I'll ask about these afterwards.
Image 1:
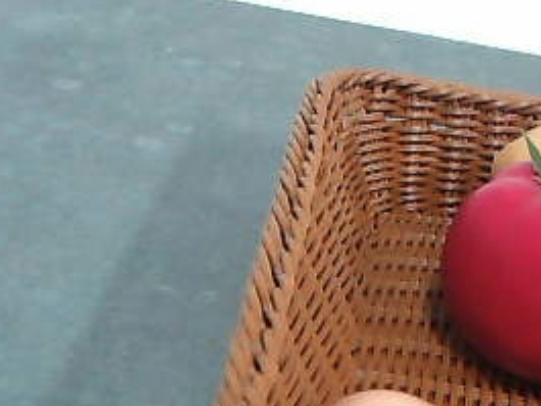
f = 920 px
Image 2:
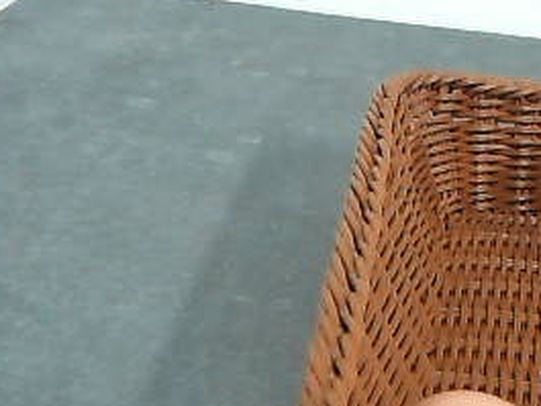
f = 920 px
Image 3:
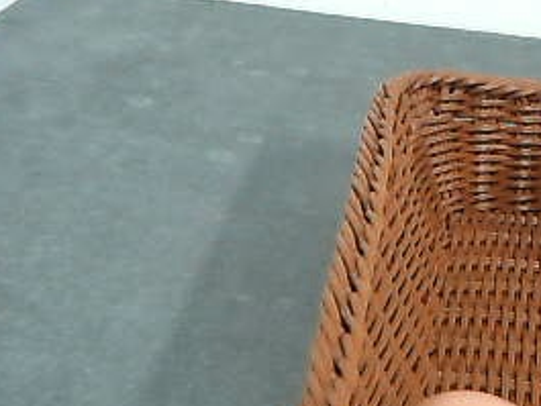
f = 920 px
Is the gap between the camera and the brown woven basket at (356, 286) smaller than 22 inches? Yes
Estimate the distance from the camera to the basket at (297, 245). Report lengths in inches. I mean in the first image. Approx. 11.2 inches
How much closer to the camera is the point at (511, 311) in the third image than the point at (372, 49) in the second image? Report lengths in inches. 12.1 inches
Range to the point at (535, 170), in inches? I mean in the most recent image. Approx. 16.7 inches
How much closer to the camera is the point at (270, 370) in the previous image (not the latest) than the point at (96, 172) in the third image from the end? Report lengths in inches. 4.7 inches
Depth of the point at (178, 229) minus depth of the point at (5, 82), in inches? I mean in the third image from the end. Approx. -4.7 inches
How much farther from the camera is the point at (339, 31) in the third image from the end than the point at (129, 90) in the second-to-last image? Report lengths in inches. 5.4 inches
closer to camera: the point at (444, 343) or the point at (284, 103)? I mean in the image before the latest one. The point at (444, 343)
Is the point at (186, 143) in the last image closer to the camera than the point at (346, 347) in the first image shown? No
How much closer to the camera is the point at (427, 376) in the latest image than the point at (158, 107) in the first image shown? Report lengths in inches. 8.7 inches
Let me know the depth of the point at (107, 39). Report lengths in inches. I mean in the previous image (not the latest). Approx. 25.7 inches
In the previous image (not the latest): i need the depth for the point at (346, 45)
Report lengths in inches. Approx. 26.5 inches
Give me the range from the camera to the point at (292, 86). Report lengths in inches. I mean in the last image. Approx. 23.3 inches
